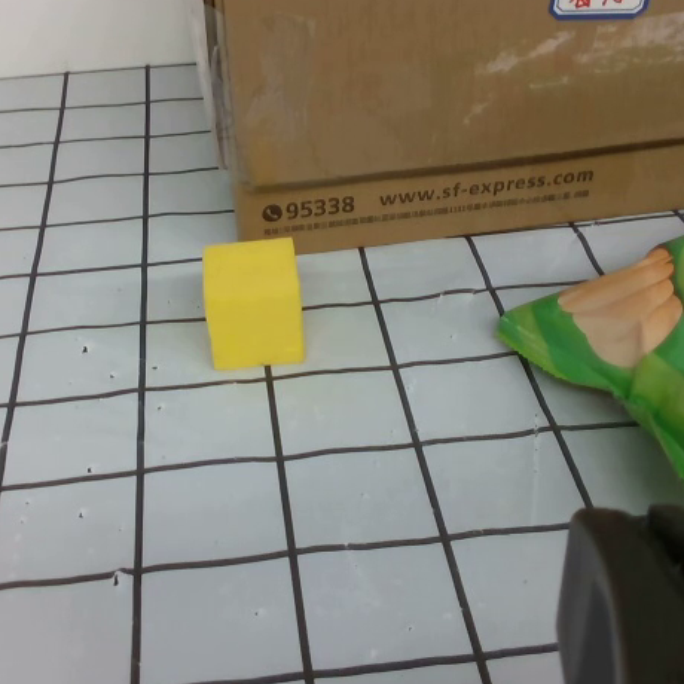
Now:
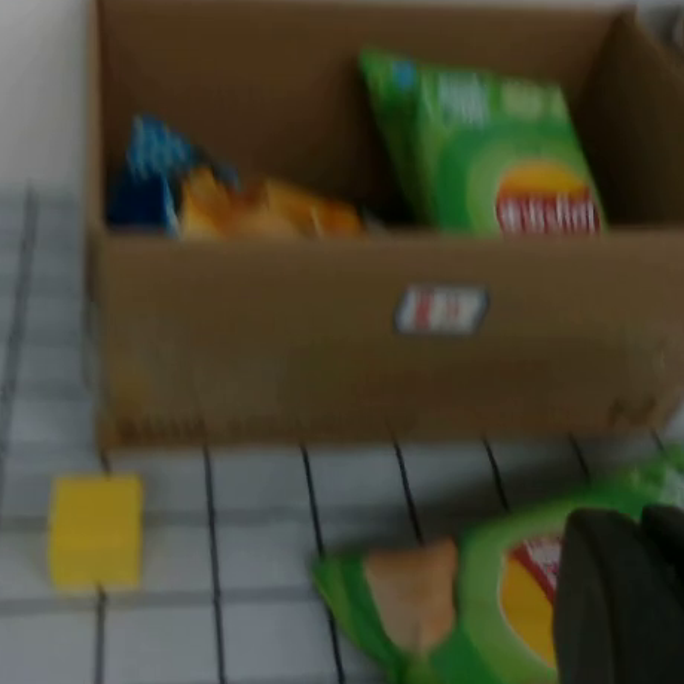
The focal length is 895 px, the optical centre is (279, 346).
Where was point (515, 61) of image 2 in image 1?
out of view
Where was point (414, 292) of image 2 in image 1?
out of view
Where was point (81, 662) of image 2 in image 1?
[255, 425]
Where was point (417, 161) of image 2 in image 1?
out of view
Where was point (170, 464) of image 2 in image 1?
[322, 260]
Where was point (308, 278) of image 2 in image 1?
out of view
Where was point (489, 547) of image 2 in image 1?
out of view
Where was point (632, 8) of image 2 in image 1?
out of view
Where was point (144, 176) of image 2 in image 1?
out of view
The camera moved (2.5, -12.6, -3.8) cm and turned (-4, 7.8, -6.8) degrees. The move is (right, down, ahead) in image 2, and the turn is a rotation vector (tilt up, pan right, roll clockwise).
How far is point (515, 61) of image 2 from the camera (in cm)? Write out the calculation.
In image 1: out of view, so can't triangulate
Depth by eye ~ 52.6 cm
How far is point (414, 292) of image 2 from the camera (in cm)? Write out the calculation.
In image 1: out of view, so can't triangulate
Depth by eye ~ 36.2 cm
